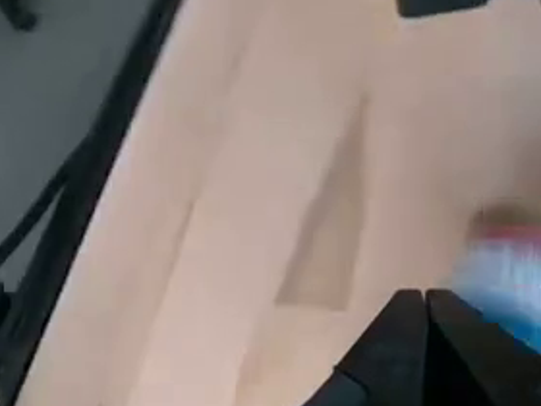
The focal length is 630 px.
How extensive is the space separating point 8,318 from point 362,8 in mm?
229

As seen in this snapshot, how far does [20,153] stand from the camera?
5.239 ft

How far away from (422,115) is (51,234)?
18.4 centimetres

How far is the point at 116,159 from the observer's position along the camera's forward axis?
33.2cm

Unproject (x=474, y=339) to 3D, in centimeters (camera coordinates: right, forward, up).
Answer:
(2.7, 8.0, -1.8)

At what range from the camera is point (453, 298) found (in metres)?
0.098

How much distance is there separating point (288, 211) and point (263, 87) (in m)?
0.077

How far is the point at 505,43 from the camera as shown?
0.296 m

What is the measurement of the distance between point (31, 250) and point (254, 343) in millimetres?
121

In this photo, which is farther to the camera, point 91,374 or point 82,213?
point 82,213

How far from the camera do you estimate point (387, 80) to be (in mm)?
306

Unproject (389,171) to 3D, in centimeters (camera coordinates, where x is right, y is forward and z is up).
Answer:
(5.4, 28.0, 1.4)

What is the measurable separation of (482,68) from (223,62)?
0.451ft

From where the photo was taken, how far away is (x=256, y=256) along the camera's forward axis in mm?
279

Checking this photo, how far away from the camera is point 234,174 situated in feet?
0.998

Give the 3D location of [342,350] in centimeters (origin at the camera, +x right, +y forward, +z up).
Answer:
(2.9, 24.5, -5.8)

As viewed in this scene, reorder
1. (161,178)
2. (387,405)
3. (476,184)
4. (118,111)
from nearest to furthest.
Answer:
(387,405)
(476,184)
(161,178)
(118,111)

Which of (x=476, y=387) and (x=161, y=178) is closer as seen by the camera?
(x=476, y=387)

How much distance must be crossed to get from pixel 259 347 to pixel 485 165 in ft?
0.407

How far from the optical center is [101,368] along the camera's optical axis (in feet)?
0.898

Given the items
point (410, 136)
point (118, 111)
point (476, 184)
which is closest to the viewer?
point (476, 184)

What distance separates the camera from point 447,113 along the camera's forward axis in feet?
0.937

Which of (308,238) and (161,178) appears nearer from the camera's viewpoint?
(308,238)
